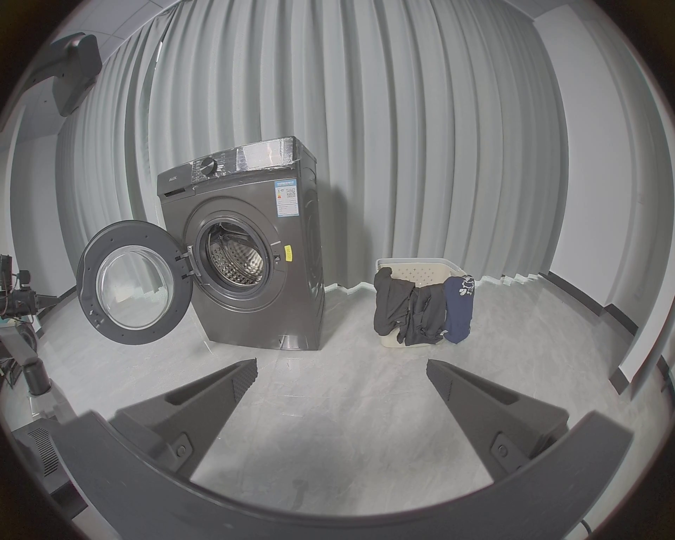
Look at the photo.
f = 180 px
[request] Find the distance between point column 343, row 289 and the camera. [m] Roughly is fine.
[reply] 1.30 m
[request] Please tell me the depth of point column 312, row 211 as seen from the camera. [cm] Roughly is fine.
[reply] 74 cm
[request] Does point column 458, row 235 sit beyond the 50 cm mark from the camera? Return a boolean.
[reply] true
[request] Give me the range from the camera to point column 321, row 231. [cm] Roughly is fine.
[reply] 110 cm
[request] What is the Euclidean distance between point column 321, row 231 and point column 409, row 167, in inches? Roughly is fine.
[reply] 26 in
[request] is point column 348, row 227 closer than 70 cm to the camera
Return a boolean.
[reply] false
